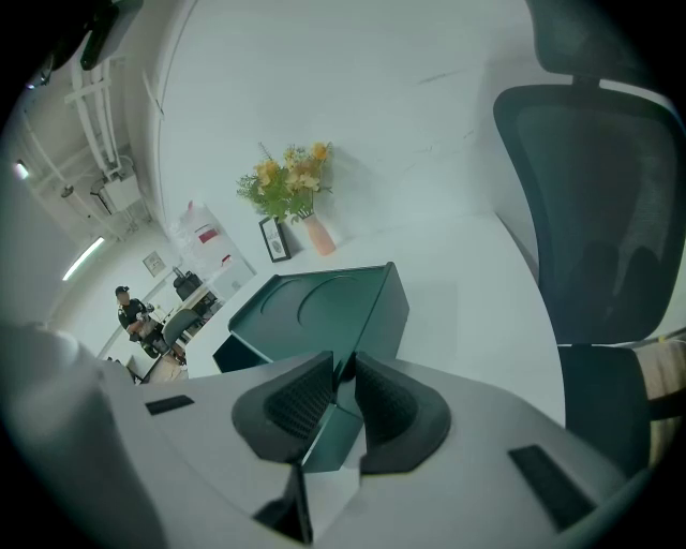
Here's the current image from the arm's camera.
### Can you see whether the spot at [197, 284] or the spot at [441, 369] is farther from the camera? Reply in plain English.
It's the spot at [197, 284].

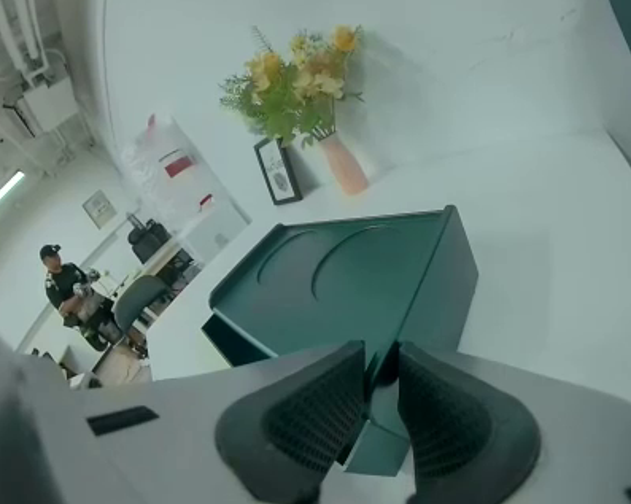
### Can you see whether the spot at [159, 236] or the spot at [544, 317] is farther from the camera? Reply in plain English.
It's the spot at [159, 236].

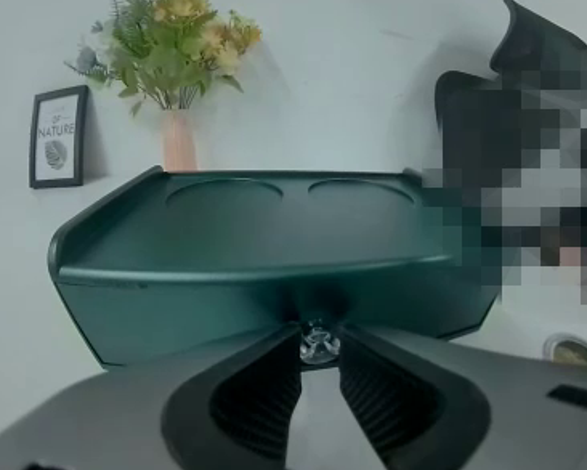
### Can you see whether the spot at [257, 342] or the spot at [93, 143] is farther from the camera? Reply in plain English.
It's the spot at [93, 143].

